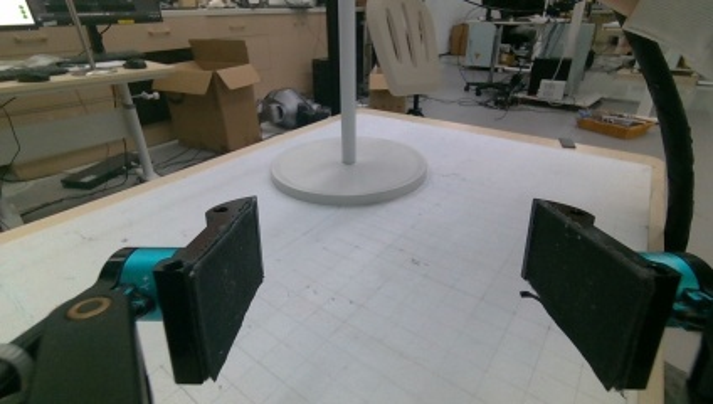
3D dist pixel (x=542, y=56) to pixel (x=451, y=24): 7 feet
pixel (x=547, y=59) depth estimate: 11 feet
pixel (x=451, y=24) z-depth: 16 feet
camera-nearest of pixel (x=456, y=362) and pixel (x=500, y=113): pixel (x=456, y=362)
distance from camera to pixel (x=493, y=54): 13 feet
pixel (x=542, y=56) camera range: 11 feet
